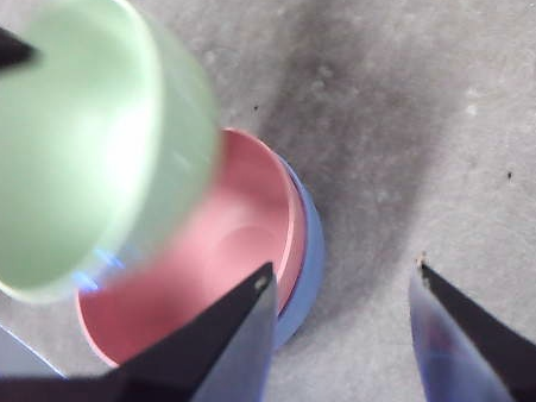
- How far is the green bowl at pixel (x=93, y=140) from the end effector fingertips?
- 215 mm
